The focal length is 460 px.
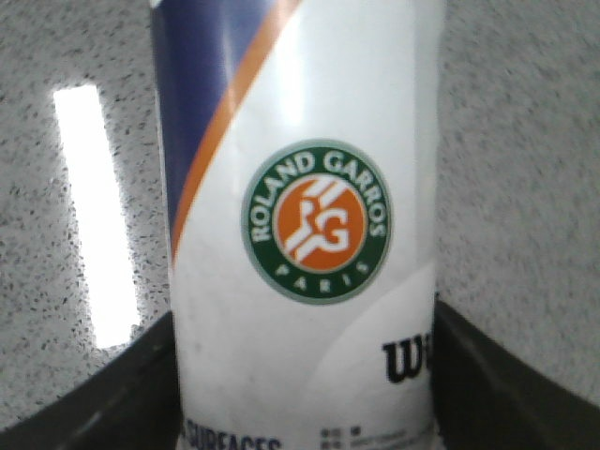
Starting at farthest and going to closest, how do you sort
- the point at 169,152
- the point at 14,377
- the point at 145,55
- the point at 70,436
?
1. the point at 145,55
2. the point at 14,377
3. the point at 169,152
4. the point at 70,436

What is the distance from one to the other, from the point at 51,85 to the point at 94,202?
0.058 metres

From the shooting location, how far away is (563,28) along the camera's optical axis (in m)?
0.281

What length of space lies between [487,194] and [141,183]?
0.184 metres

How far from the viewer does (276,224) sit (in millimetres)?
79

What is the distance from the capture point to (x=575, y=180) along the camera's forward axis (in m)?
0.270

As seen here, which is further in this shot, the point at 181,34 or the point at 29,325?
the point at 29,325

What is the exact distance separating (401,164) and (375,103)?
0.49 inches

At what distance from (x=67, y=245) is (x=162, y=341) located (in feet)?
0.453

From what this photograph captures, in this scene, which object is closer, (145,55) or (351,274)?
(351,274)

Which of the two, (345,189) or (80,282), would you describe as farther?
(80,282)

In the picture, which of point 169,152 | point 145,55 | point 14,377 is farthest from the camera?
point 145,55

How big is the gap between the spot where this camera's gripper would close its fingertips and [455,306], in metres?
0.153

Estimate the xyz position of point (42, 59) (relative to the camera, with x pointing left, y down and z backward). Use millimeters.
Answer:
(119, -72, -218)

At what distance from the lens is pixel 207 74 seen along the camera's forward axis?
0.078 m

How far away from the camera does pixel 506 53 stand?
271 millimetres

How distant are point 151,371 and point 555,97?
277mm

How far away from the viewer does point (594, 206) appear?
27.1 cm

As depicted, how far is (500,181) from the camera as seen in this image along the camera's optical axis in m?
0.260

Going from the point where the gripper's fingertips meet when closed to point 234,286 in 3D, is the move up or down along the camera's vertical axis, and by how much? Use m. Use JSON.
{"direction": "up", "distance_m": 0.019}

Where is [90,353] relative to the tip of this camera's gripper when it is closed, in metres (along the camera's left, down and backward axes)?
(0.095, 0.030, -0.091)

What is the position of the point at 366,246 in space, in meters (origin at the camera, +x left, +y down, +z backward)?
(-0.012, 0.006, -0.083)

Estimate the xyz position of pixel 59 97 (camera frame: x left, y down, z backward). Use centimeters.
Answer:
(11.1, -5.5, -21.7)

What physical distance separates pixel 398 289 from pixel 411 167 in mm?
23

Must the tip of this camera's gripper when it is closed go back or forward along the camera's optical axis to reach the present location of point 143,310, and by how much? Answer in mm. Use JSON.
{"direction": "forward", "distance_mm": 97}

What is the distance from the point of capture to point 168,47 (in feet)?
0.268

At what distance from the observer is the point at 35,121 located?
0.703 feet
